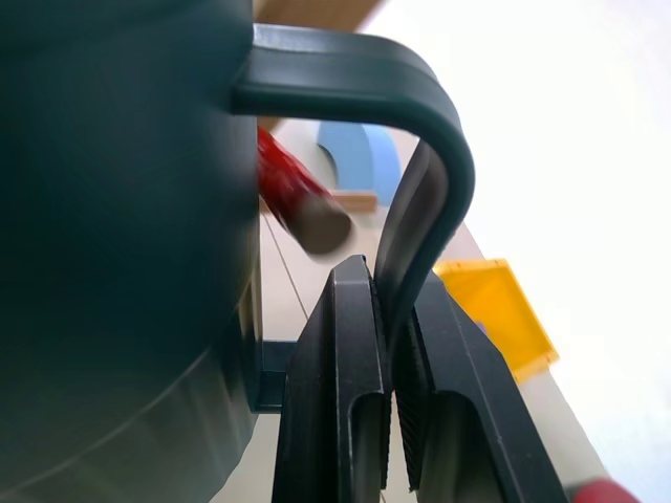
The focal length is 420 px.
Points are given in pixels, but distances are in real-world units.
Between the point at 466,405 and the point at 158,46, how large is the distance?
6.1cm

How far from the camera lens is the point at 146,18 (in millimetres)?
47

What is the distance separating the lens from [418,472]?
6.6 centimetres

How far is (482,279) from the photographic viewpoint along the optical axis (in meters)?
0.44

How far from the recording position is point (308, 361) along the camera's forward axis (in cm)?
6.3

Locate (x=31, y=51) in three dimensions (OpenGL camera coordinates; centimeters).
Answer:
(-3.1, 2.1, -4.3)

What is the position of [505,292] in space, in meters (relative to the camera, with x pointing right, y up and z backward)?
(0.186, -0.044, -0.436)

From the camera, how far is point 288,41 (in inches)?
2.32

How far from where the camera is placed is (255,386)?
95mm

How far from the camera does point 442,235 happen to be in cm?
5.8

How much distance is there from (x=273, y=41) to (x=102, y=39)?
23 millimetres

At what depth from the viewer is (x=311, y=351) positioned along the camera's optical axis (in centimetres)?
6.5

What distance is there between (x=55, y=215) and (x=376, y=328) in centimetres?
4.8

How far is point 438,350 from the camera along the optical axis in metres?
0.06

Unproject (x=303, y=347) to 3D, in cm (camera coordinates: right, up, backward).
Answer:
(-0.4, -1.5, -6.6)

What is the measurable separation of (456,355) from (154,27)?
59mm
